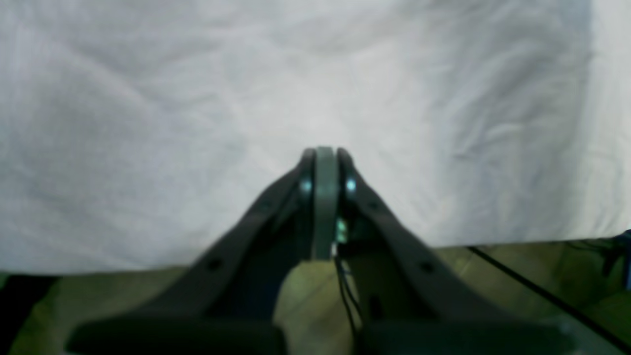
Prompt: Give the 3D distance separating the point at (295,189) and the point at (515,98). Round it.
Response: 16 cm.

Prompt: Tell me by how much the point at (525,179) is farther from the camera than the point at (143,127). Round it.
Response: 8 cm.

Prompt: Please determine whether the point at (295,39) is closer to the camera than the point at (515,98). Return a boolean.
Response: True

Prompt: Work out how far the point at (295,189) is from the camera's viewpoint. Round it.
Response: 9 cm.

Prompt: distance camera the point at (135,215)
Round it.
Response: 12 cm.

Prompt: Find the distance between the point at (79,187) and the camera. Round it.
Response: 11 cm.

